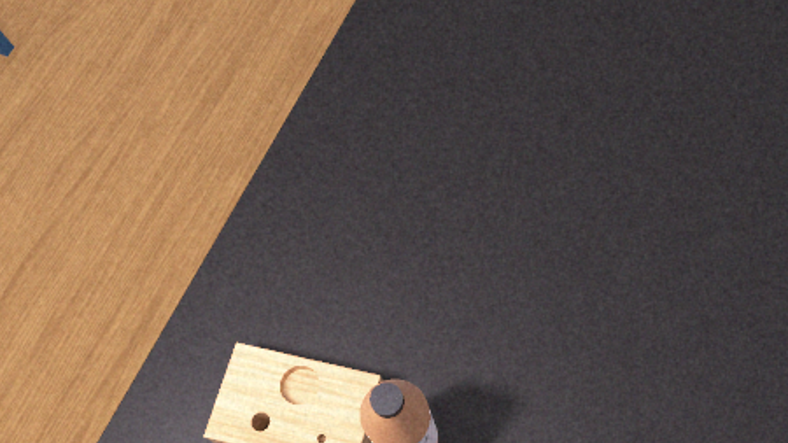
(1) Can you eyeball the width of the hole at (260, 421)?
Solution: around 2.1 centimetres
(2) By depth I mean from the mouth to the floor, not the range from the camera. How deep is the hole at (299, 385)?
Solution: around 1.5 centimetres
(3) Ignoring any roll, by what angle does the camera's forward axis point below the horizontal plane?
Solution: around 63 deg
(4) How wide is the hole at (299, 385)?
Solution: around 4.4 centimetres
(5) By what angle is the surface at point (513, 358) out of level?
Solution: around 0 deg
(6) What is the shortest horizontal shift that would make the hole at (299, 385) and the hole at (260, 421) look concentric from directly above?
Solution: around 5.7 centimetres
